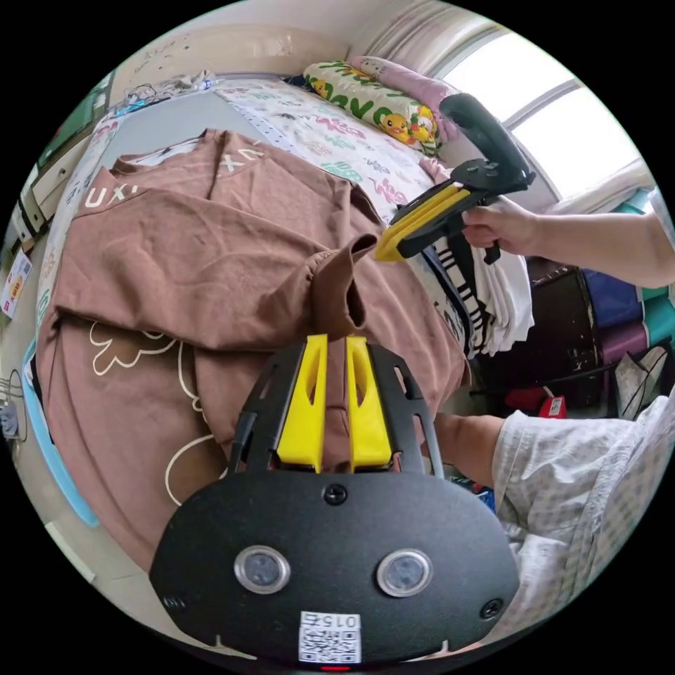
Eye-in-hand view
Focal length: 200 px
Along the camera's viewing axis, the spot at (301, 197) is 26 centimeters out.
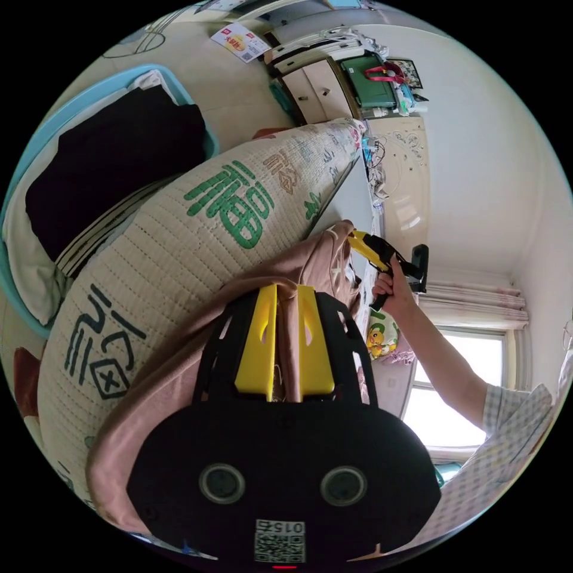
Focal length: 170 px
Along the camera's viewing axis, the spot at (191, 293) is 13 centimeters out.
